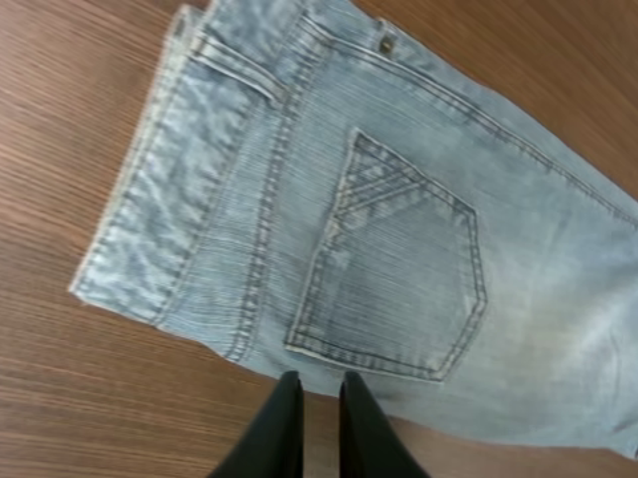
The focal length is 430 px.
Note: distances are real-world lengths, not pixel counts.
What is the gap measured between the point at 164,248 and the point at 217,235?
2.5cm

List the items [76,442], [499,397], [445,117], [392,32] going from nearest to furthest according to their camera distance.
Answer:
[76,442]
[392,32]
[445,117]
[499,397]

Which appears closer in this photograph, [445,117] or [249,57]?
[249,57]

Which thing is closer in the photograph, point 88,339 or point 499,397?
point 88,339

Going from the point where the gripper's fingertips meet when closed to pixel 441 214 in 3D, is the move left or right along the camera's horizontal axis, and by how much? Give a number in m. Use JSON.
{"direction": "right", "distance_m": 0.080}

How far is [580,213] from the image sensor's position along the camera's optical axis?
0.350 meters

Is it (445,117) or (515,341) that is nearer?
(445,117)

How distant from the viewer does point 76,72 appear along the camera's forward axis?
0.210 meters

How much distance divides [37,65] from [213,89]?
8.2 cm

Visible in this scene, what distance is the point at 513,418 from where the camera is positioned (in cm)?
33.4

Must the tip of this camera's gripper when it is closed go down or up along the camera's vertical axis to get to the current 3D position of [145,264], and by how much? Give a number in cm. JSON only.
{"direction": "up", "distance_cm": 2.3}

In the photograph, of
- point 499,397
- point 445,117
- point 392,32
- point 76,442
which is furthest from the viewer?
point 499,397

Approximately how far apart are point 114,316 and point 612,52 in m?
0.421

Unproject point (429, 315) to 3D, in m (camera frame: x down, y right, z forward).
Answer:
(0.049, 0.071, 0.276)

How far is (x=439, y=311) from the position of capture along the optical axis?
0.280 metres

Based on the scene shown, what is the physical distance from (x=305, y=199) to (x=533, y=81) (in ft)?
0.702

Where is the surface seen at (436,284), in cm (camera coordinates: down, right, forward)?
(3.0, 7.6, 27.8)

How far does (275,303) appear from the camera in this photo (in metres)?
0.221

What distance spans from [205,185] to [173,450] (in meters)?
0.153

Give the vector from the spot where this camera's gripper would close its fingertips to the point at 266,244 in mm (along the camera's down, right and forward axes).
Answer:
(-31, -27, 126)

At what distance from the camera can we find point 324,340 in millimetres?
235

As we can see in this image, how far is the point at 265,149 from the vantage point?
0.224 meters

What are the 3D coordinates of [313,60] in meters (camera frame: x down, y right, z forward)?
(-0.098, -0.003, 0.237)

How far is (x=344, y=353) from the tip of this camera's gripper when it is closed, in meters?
0.151

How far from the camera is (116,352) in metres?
0.227

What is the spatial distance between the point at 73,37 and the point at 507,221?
0.966 feet

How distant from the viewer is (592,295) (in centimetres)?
35.8
